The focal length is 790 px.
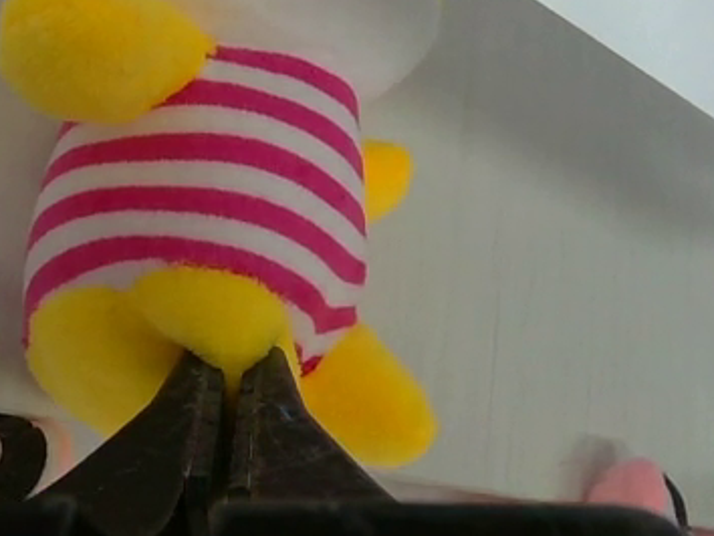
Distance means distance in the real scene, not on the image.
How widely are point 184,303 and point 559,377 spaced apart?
211 mm

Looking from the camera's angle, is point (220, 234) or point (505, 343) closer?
point (220, 234)

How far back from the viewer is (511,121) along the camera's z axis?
12.25 inches

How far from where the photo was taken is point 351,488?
0.264ft

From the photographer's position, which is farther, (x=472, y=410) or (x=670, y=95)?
(x=670, y=95)

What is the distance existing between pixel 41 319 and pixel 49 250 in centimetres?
1.2

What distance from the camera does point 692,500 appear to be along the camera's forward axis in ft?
1.16

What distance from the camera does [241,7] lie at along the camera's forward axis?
0.504 ft

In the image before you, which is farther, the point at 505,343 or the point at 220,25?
the point at 505,343

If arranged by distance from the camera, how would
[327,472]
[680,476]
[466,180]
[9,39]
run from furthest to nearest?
[680,476] > [466,180] > [9,39] > [327,472]

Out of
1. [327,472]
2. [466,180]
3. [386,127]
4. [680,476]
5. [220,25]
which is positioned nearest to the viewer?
[327,472]

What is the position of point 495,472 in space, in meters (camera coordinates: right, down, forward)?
(0.047, 0.071, 0.278)

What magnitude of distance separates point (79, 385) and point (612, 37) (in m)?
0.44

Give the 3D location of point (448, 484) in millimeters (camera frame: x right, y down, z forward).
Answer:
(30, 71, 264)

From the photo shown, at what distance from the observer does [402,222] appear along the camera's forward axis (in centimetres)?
26.7

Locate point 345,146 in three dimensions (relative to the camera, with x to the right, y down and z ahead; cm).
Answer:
(-0.3, -2.5, 16.1)

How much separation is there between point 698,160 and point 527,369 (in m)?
0.17

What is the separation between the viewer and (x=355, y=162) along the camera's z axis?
16.5 cm

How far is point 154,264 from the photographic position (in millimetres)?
130

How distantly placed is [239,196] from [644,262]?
0.856 feet

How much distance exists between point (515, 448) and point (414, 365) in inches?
2.16

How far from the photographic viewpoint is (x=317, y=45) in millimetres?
160

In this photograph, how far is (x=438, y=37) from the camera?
0.29 m
